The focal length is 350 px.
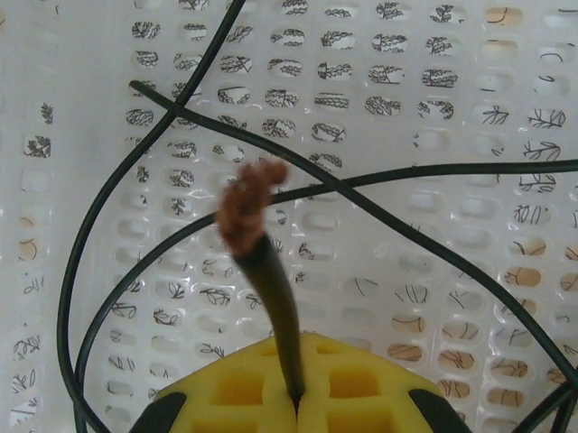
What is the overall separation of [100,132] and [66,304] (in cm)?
5.8

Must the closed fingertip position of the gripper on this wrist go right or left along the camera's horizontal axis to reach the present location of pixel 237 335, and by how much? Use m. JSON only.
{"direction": "left", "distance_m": 0.019}

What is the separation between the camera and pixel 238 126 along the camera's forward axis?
113 millimetres

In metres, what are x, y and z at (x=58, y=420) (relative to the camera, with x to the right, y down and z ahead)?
(-0.080, 0.070, 0.119)

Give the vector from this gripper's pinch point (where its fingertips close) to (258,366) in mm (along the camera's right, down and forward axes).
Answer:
(-8, -4, -20)

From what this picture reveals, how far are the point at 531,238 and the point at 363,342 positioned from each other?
0.06m

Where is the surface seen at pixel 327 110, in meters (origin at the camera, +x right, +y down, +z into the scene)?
(0.011, -0.033, 0.110)

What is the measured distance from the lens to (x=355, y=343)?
113 mm

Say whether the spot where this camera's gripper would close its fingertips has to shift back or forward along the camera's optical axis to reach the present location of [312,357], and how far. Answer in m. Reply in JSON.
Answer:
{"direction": "back", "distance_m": 0.017}

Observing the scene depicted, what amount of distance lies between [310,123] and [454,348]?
84 mm

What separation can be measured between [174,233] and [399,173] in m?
0.07

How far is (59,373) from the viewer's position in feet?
0.39

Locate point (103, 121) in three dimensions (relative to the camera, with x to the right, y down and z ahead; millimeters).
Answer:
(-63, -32, 117)

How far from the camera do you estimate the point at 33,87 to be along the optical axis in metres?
0.10

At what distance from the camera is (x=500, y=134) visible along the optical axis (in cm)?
10.4

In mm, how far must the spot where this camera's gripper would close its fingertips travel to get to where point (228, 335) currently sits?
34

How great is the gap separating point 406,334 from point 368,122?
0.07 m

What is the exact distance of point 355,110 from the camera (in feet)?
0.36

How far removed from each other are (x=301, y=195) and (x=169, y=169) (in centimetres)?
4.5

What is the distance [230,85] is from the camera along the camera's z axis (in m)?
0.11

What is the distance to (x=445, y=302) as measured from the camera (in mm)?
109

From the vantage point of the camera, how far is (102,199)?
0.386 feet
